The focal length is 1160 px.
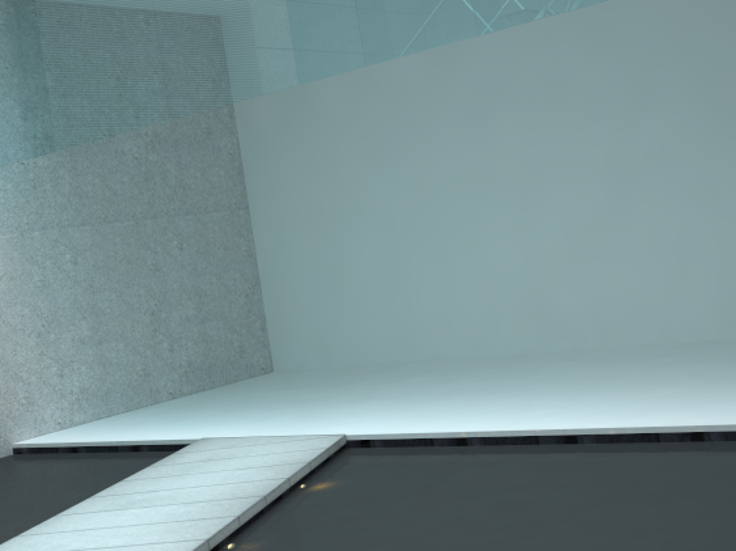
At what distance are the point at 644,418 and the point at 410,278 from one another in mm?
3304

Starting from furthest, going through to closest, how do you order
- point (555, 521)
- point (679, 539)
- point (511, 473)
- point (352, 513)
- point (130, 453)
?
point (130, 453) → point (511, 473) → point (352, 513) → point (555, 521) → point (679, 539)

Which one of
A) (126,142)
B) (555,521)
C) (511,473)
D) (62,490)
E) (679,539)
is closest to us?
(679,539)

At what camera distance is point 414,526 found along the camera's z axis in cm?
365

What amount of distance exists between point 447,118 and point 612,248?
1.36 metres

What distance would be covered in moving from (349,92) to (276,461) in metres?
3.64

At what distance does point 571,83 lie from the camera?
686 cm

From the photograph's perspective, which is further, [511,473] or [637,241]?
[637,241]

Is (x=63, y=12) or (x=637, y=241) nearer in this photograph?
(x=63, y=12)

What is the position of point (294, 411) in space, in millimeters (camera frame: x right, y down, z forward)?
(-395, 719, 6227)

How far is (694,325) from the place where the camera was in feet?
21.7

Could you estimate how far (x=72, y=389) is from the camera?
23.1 ft

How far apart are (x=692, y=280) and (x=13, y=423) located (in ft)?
12.9

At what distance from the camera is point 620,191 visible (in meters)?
6.77

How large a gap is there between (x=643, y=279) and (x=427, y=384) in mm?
1401

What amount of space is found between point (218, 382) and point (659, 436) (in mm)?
4261

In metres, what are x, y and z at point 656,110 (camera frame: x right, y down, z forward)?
(1.63, -0.94, 6.58)

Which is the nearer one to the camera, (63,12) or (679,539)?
(679,539)

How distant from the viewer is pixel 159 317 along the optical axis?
767cm

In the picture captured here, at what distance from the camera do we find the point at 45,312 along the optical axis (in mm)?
6942

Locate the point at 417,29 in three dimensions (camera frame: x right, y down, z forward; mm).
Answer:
(204, -1019, 4755)

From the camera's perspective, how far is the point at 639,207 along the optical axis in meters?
6.71

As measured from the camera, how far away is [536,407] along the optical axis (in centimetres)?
517
